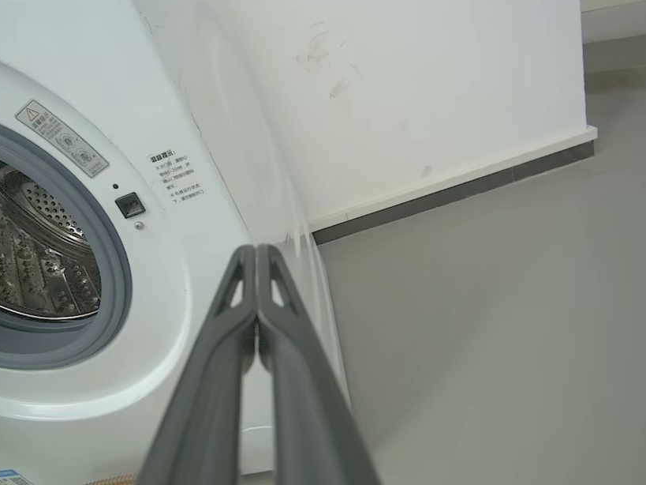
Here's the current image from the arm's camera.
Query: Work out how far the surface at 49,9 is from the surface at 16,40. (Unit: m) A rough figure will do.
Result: 0.04
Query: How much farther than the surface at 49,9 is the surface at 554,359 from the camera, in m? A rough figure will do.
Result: 0.40
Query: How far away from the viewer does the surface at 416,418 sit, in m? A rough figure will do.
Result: 0.63
